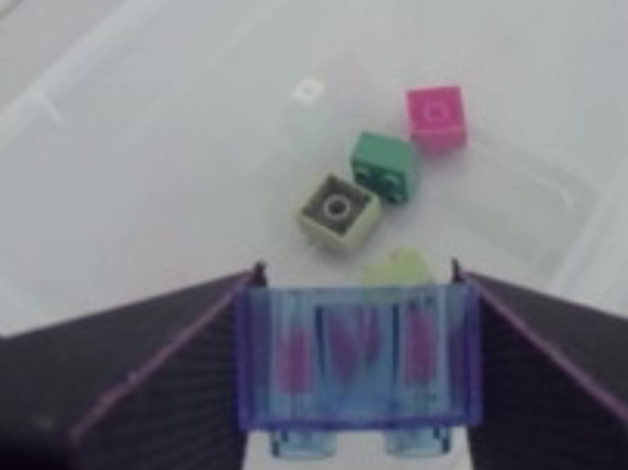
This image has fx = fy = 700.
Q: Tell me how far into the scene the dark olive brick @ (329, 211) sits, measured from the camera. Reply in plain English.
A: It's 0.364 m away.
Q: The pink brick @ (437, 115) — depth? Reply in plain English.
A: Estimated at 0.380 m.
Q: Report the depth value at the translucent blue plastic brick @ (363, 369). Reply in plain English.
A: 0.093 m.
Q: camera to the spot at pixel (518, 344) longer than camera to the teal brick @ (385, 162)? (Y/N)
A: N
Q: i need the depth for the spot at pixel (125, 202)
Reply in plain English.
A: Somewhere near 0.270 m.
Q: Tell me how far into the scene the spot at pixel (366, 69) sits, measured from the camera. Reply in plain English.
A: About 0.362 m.
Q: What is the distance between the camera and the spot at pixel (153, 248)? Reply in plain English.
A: Roughly 0.295 m from the viewpoint.
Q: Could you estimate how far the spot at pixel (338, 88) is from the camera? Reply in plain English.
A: It's roughly 0.350 m from the lens.
